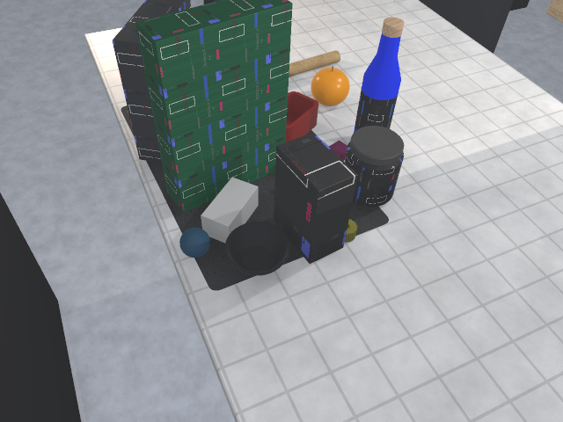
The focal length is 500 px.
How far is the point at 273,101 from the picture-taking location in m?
0.735

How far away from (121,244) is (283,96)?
1.338 m

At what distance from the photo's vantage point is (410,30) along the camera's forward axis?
47.30 inches

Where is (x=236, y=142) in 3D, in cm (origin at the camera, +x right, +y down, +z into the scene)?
(-6.7, -10.1, 74.4)

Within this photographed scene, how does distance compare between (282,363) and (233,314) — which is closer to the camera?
(282,363)

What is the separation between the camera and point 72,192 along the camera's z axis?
207.5 cm

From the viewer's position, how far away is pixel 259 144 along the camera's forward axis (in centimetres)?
77.8

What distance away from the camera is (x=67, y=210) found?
2.004 m

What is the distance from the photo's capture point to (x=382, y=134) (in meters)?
0.758

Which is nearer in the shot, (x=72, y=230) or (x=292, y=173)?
(x=292, y=173)

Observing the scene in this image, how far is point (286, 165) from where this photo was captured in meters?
0.659

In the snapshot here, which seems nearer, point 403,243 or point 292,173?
point 292,173

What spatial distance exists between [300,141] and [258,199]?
0.478 feet

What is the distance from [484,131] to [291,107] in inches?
14.35

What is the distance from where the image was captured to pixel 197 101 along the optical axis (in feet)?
2.141

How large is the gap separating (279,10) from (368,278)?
37.6cm

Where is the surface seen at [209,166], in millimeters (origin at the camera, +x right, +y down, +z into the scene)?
(-106, -66, 743)
